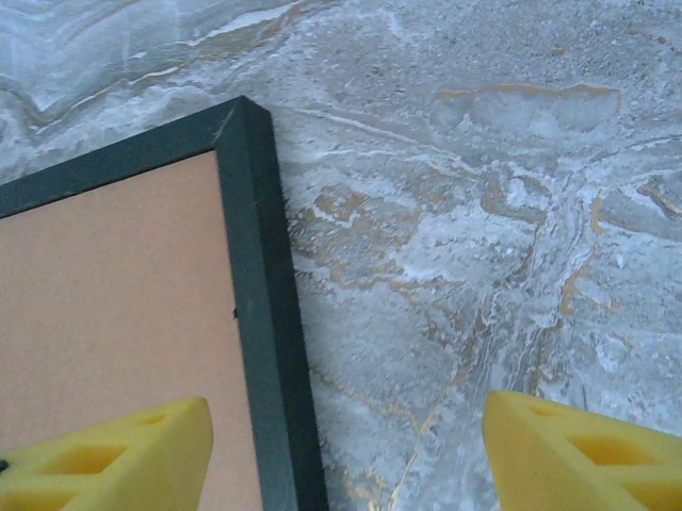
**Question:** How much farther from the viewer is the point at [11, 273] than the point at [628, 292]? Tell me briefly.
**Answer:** 3.9 inches.

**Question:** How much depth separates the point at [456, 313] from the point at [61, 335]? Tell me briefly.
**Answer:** 2.5 inches more distance.

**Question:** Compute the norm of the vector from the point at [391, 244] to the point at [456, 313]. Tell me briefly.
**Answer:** Somewhere around 1.6 inches.

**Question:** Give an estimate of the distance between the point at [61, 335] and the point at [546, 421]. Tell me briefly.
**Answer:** Somewhere around 10.1 inches.

